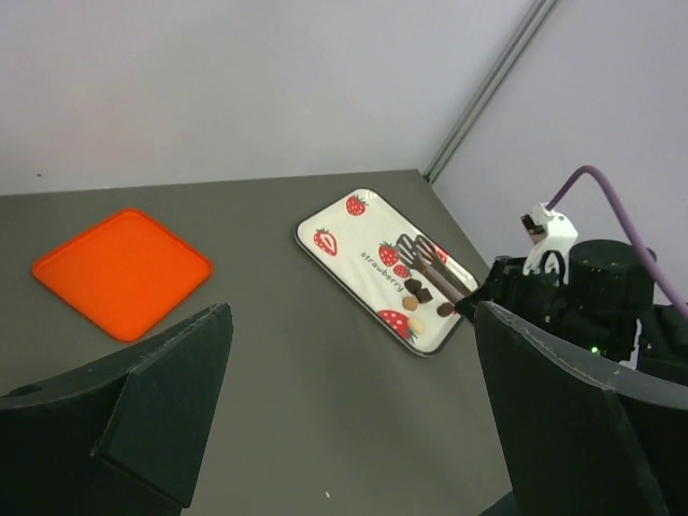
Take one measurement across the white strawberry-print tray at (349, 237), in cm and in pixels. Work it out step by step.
Actual span ≈ 35.1 cm
Opposite edges: (327, 206), (453, 328)
Apparent span = √((453 − 327)² + (328 − 206)²) = 175 px
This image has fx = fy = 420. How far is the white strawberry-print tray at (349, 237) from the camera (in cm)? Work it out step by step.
Distance from the camera = focal length × actual span ÷ apparent span = 420 × 35.1 ÷ 175 = 84.2 cm
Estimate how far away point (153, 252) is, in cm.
66.9
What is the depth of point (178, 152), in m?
0.728
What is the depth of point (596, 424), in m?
0.075
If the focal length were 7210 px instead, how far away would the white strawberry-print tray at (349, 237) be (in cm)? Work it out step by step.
Distance from the camera = focal length × actual span ÷ apparent span = 7210 × 35.1 ÷ 175 = 1446.1 cm
